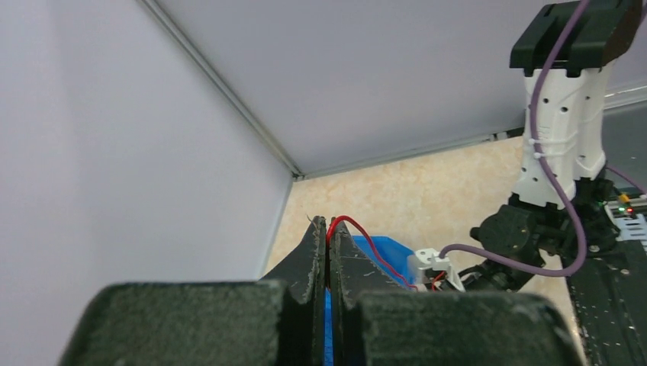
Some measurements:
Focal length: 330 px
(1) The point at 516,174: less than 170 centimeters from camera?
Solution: yes
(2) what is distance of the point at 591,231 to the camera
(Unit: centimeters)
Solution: Roughly 56.8 centimeters from the viewpoint.
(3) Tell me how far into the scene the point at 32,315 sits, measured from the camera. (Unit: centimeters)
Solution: I'd say 52.5 centimeters.
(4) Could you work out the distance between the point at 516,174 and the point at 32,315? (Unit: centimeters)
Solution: Just about 95.6 centimeters.
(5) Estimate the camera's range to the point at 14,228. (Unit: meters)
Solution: The point at 14,228 sits about 0.523 meters away.
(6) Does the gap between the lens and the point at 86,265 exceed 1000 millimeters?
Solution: no
